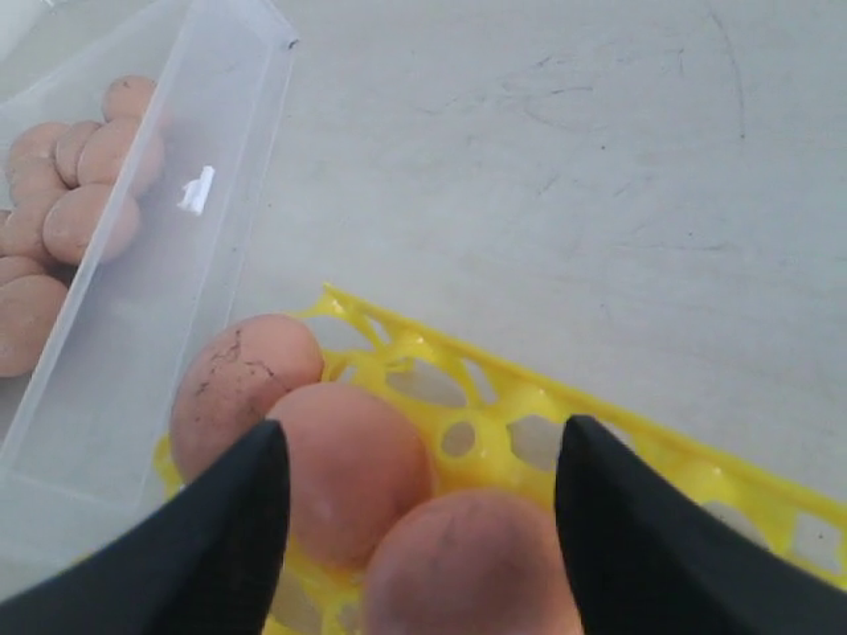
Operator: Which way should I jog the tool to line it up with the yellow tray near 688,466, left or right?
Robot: Hmm, right.
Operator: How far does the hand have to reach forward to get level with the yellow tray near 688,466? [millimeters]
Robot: 42mm in the pointing direction.
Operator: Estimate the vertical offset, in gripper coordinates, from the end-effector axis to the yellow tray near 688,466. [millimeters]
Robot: Move 31mm down.
